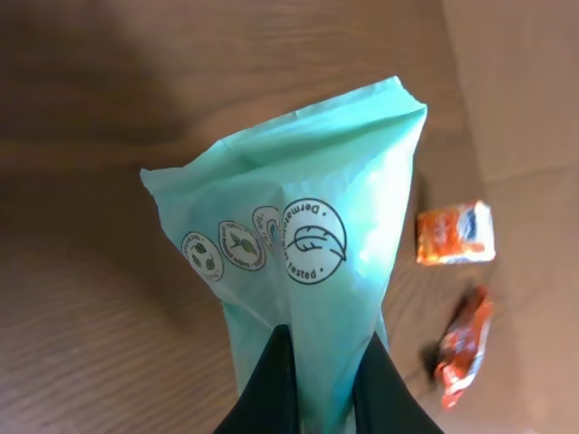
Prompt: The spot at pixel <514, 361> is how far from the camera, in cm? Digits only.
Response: 57.9

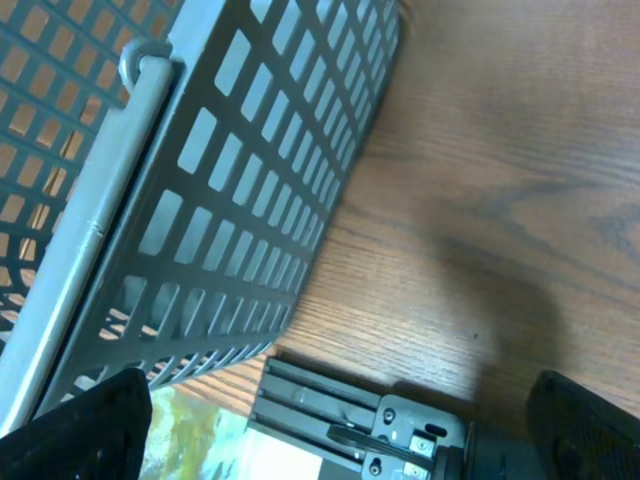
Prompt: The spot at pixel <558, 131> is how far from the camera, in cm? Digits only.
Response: 35.7

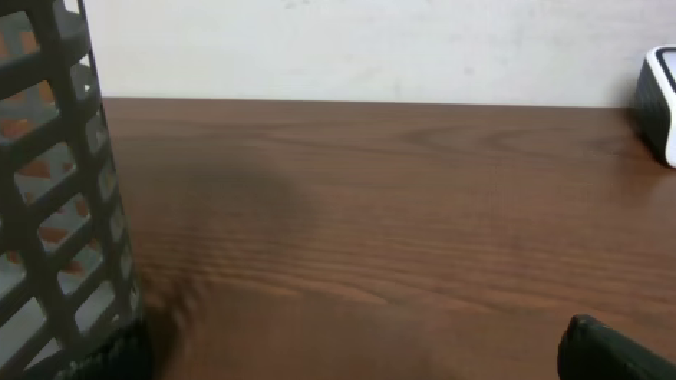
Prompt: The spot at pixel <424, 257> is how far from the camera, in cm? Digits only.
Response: 36.2

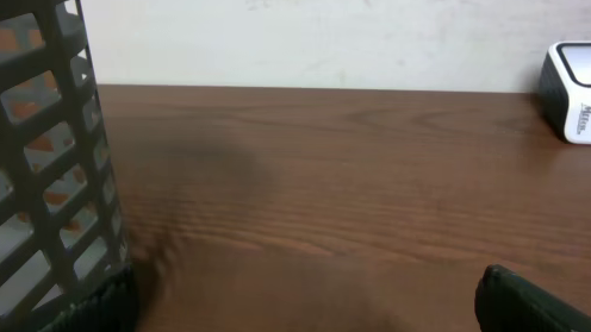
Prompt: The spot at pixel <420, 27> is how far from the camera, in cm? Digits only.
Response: 54.4

